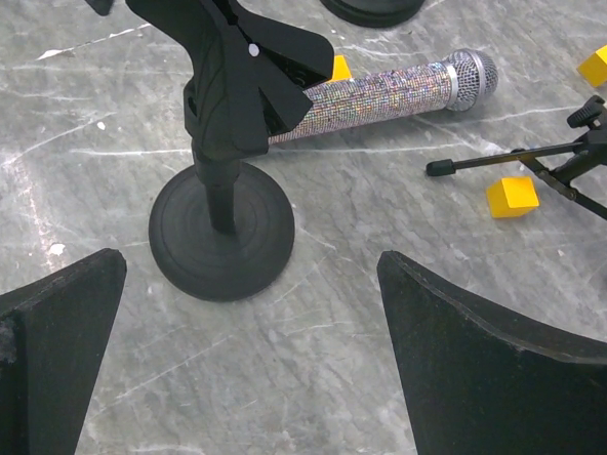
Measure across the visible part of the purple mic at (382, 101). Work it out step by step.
Real size ≈ 3.7 cm
Opposite edges: (376, 73), (386, 120)
Size in the image = √((386 − 376)² + (120 − 73)²) = 48 px
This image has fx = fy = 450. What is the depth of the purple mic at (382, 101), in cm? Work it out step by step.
Depth = focal length × real size ÷ size in the image = 450 × 3.7 ÷ 48 = 34.7 cm
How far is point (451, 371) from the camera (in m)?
0.092
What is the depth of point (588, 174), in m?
0.383
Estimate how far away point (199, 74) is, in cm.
14.4
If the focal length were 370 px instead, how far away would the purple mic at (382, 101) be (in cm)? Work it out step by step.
Depth = focal length × real size ÷ size in the image = 370 × 3.7 ÷ 48 = 28.5 cm
